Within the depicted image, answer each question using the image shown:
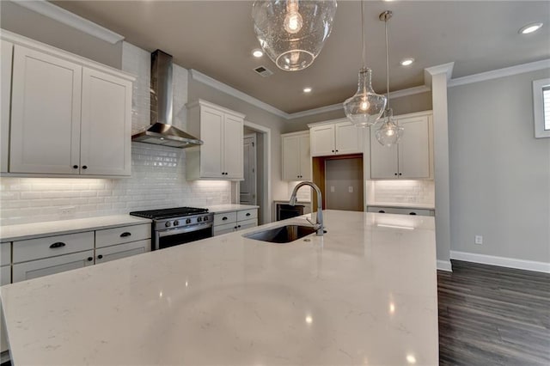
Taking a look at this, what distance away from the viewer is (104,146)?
233 cm

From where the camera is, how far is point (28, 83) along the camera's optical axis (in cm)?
190

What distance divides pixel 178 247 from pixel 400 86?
14.3ft

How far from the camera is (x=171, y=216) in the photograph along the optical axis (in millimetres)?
2494

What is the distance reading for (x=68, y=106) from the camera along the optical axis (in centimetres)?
210

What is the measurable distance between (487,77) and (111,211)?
5.49 m

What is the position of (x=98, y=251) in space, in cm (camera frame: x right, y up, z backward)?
(-148, -57, -199)

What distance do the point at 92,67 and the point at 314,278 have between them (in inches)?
108

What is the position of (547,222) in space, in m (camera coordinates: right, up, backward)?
(3.77, -0.55, -3.29)

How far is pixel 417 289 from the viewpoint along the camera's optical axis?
0.81m

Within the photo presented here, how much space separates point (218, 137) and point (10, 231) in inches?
90.3

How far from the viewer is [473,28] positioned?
2.60 metres

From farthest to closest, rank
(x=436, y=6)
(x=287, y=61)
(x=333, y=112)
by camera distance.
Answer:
(x=333, y=112) > (x=436, y=6) > (x=287, y=61)

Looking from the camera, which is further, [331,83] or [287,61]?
[331,83]

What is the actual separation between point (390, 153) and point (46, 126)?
14.3 feet

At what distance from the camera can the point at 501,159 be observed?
357cm

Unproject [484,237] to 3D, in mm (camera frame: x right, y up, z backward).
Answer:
(3239, -845, -3682)

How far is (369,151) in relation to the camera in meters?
4.22

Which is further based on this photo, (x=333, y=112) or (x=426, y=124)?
(x=333, y=112)

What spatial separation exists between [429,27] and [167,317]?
3.45m

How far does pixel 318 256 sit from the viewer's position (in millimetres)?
1200

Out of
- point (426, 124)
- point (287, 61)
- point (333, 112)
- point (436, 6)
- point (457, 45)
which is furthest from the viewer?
point (333, 112)

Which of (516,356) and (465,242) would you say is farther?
(465,242)
